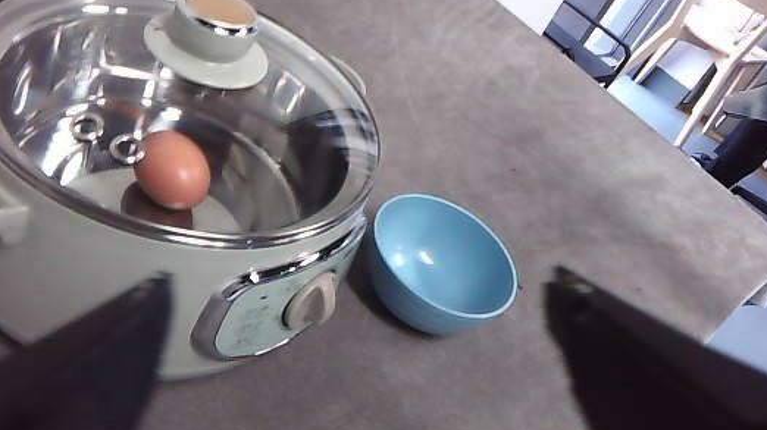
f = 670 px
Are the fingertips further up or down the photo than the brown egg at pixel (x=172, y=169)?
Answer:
down
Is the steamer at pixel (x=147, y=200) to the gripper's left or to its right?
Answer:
left
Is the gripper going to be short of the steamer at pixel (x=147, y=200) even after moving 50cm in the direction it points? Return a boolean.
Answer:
false
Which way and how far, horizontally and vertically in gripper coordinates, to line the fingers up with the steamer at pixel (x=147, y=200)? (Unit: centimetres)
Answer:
left: 14 and down: 11
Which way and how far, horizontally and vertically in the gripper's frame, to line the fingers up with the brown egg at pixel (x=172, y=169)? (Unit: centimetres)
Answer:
left: 12 and down: 8
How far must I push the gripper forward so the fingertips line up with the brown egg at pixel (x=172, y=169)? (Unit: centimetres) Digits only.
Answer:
28
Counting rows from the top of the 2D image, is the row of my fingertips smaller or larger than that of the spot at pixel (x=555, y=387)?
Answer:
smaller
